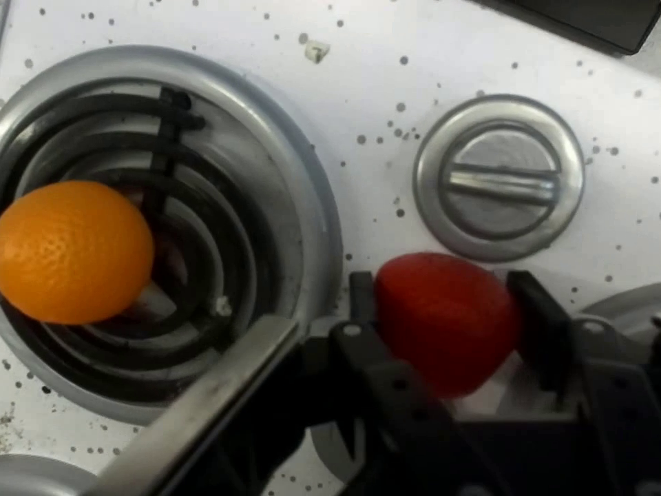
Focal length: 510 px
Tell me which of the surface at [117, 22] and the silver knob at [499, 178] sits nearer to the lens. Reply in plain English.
The silver knob at [499, 178] is in front.
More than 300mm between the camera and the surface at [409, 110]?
No
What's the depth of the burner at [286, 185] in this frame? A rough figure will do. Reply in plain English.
The depth is 176mm.
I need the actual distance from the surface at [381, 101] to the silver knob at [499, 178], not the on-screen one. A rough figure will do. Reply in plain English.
Approximately 48mm.
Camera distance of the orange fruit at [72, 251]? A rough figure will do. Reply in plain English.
Looks like 151mm.
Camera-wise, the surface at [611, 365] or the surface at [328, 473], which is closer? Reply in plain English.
Looks like the surface at [611, 365].
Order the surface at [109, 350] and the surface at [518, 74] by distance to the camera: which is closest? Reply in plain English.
Pretty sure it's the surface at [518, 74].
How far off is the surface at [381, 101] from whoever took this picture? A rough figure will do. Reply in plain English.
Somewhere near 173mm.
